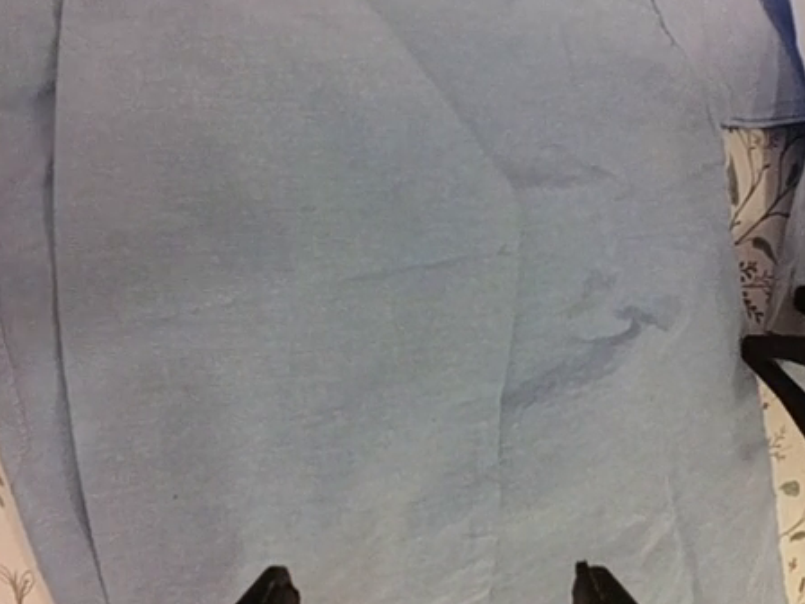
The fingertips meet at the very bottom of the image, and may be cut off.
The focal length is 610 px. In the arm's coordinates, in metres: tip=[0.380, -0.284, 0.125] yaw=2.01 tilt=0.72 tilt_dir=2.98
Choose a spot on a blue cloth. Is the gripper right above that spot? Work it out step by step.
Blue cloth: pixel (335, 195)
Spot straight below the gripper: (289, 479)
Gap right in the image ≈ 0.015 m
Gap up in the image ≈ 0.097 m
Image right, in the arm's axes = (cos(yaw), sin(yaw)) = (cos(2.01), sin(2.01)) = (-0.425, 0.905)
Image up, in the arm's axes = (-sin(yaw), cos(yaw)) = (-0.905, -0.425)
Move = gap right * image right + gap up * image up = 0.015 * (-0.425, 0.905) + 0.097 * (-0.905, -0.425) = (-0.094, -0.028) m
Target = tip + move = (0.380, -0.284) + (-0.094, -0.028) = (0.286, -0.312) m
Distance to move = sqrt((-0.094)^2 + (-0.028)^2) = 0.098 m
Lined up (within 0.02 m)? 0.098 >= 0.02, so no
